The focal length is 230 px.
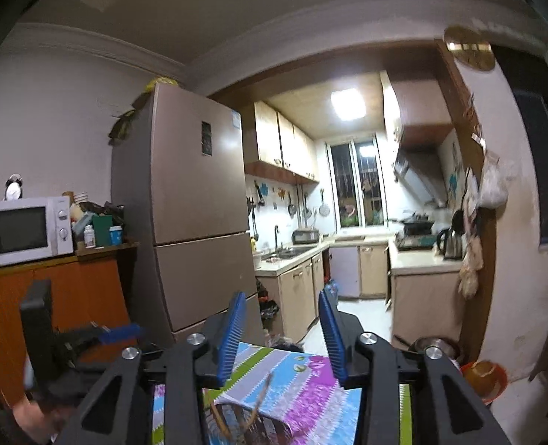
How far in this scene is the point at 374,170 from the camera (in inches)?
121.26

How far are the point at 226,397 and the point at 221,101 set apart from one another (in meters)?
1.739

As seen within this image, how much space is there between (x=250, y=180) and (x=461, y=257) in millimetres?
2086

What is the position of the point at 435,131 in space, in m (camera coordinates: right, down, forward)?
(1.096, -0.642, 1.187)

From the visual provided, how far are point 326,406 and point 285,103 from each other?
2.394 m

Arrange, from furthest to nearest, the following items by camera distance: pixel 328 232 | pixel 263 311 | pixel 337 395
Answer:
pixel 328 232
pixel 263 311
pixel 337 395

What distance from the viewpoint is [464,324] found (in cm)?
95.8

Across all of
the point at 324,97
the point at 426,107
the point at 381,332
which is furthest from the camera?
the point at 324,97

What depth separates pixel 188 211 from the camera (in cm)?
89.0

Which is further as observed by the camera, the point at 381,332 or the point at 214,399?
the point at 381,332

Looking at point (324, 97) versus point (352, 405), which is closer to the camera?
point (352, 405)

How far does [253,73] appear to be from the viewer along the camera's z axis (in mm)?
1301

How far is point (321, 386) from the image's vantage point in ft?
1.479

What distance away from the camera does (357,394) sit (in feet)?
1.280

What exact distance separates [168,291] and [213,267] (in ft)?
0.827

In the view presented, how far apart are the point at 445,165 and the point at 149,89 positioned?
2.046 m

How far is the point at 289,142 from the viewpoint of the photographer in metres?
2.421

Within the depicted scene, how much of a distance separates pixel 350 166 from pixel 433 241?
197.2 centimetres

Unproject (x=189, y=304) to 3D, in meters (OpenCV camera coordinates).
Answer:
(-0.345, 0.330, 0.840)

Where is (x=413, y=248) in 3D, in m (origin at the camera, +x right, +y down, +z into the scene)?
(1.179, 0.204, 1.668)

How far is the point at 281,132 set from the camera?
7.412 ft

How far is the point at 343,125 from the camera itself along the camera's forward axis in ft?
9.129
